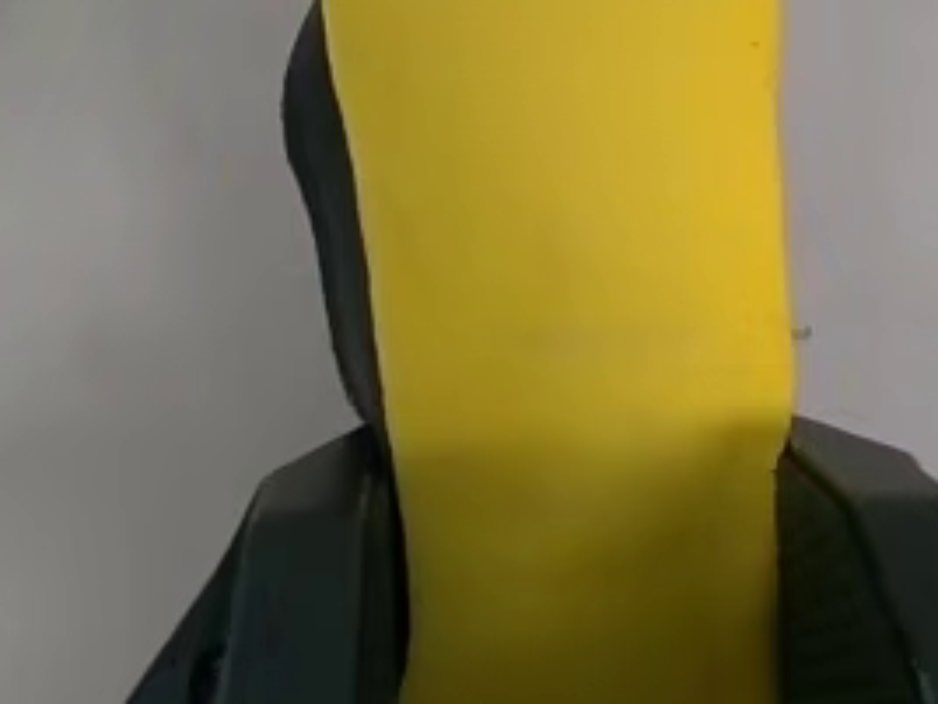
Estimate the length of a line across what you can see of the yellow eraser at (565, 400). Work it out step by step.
Real size ≈ 2.6 cm
Edge pixels: (388, 409), (793, 390)
Size in pixels = √((793 - 388)² + (409 - 390)²) = 405 px
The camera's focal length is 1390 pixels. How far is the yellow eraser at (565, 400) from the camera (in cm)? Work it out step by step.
Depth = focal length × real size / size in pixels = 1390 × 2.6 / 405 = 8.9 cm
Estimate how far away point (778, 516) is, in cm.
8.8
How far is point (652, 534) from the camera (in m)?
0.086
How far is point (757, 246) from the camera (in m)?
0.089
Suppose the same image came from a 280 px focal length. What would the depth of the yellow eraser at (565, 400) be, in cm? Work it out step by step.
Depth = focal length × real size / size in pixels = 280 × 2.6 / 405 = 1.8 cm
